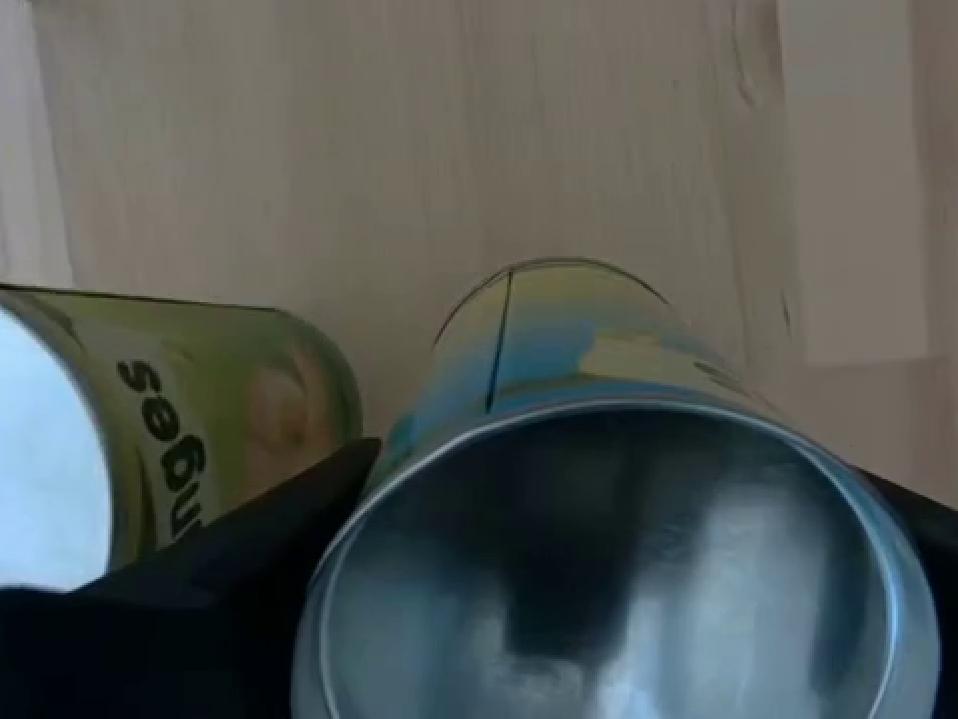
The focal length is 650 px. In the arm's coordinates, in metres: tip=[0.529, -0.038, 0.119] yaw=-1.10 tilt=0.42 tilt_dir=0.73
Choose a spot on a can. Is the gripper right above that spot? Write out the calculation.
Can: at (106, 412)
Where the gripper would land: (594, 478)
Error right in the picture: about -0.071 m
Error up in the picture: about 0.012 m
Picture right, in the arm's axes = (cos(yaw), sin(yaw)) = (cos(-1.10), sin(-1.10)) = (0.454, -0.891)
Picture up, in the arm's axes = (-sin(yaw), cos(yaw)) = (0.891, 0.454)
Move = error right * picture right + error up * picture up = -0.071 * (0.454, -0.891) + 0.012 * (0.891, 0.454) = (-0.022, 0.069) m
Target = tip + move = (0.529, -0.038) + (-0.022, 0.069) = (0.507, 0.031) m
Length of the move = sqrt((-0.022)^2 + 0.069^2) = 0.072 m
Lined up (within 0.02 m)? 0.072 >= 0.02, so no
